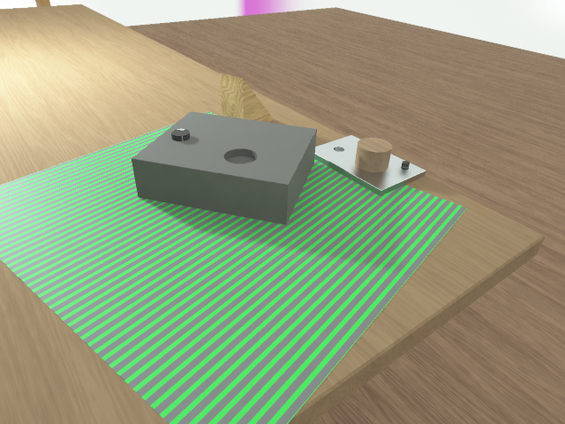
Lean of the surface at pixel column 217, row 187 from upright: 0 deg
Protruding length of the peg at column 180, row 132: 0.007 m
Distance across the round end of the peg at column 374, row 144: 0.046 m
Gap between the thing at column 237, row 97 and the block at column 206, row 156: 0.055 m
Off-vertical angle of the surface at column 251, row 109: 0 deg
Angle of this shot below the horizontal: 34 deg
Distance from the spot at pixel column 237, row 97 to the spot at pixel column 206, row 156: 0.185 m
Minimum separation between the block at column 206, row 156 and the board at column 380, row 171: 0.010 m
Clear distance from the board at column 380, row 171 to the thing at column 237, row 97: 0.113 m
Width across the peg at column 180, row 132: 0.022 m
